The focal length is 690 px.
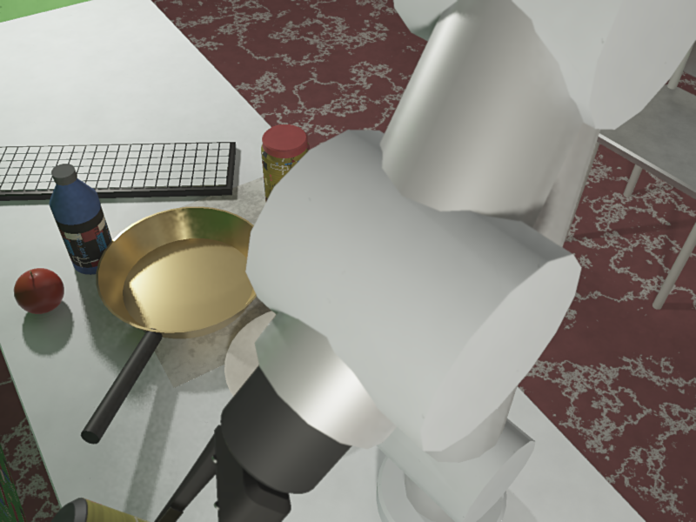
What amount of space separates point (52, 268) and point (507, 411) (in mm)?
717

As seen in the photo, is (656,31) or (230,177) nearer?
(656,31)

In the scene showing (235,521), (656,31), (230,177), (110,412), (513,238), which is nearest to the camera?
(513,238)

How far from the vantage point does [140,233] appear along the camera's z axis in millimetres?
1023

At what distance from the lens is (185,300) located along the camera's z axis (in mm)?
971

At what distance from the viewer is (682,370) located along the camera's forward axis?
2021 mm

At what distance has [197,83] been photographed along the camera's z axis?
1.359 m

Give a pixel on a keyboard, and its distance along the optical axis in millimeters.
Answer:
(121, 170), 1144 millimeters

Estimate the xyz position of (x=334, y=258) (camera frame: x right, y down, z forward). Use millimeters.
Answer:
(-6, -1, 295)

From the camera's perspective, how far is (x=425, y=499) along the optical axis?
706 mm

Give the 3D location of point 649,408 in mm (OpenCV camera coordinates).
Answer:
(843, 412, 1930)

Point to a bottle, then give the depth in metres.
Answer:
(79,219), 0.930 metres

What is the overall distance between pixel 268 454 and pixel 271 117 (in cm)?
263.2

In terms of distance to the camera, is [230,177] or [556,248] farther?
[230,177]

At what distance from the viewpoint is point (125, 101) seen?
1311mm

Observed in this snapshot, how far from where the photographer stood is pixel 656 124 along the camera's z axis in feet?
6.811

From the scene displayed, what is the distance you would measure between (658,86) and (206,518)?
2.100 feet

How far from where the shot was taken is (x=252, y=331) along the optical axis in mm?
918

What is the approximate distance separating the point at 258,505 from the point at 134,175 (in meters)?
0.905

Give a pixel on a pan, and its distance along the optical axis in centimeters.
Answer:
[171,286], 98.8 centimeters
